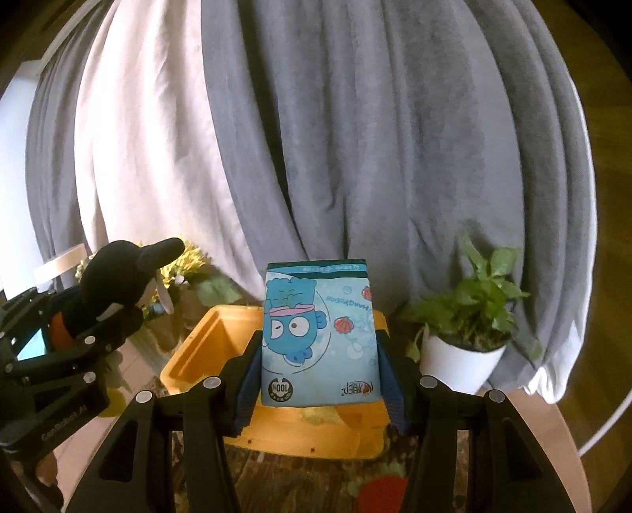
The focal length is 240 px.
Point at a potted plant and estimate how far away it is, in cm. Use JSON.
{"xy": [470, 316], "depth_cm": 30.3}
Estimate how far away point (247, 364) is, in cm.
8.9
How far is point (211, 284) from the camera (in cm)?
42.2
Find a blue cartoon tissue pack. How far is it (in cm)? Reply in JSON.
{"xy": [318, 336], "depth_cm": 10.4}
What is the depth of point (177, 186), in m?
0.385
